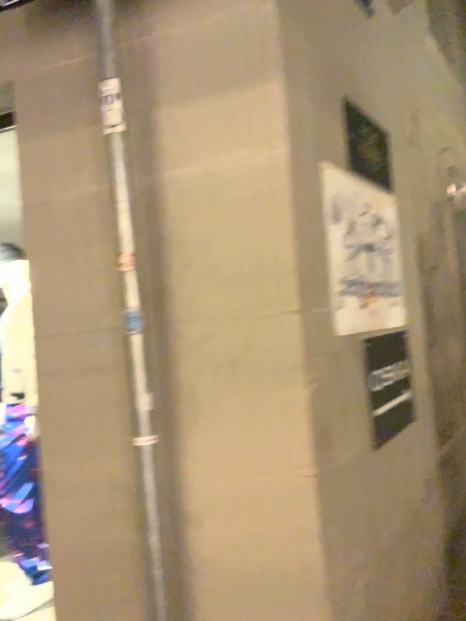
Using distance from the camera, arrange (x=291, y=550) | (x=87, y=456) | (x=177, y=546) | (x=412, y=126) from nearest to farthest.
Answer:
(x=291, y=550) → (x=177, y=546) → (x=87, y=456) → (x=412, y=126)

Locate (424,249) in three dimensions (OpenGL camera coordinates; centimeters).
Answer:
(79, 22, -215)

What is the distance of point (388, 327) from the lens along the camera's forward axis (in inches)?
67.2

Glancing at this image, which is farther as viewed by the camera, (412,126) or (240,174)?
(412,126)

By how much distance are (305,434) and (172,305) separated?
0.56 meters

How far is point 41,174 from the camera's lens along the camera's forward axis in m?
1.74

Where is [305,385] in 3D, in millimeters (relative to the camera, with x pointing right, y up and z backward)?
(218, -242, -1535)

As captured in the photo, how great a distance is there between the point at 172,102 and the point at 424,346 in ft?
4.40

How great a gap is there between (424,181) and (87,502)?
1774 mm

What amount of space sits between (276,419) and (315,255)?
569 millimetres

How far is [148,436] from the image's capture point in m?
1.66

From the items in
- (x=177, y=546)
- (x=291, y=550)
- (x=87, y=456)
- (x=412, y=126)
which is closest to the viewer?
(x=291, y=550)

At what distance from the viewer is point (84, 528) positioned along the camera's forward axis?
169cm

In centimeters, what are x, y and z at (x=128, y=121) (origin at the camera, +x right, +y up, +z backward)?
(-32, 56, -160)

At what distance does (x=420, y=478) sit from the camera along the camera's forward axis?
1.83 m

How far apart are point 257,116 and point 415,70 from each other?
1.15 metres

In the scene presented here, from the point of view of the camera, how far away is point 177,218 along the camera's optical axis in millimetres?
1600

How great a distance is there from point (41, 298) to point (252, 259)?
71 cm

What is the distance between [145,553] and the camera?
1695mm

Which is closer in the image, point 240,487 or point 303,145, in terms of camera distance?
point 240,487

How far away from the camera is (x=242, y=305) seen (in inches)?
60.7

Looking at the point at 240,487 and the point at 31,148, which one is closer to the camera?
the point at 240,487

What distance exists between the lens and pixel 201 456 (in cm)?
156
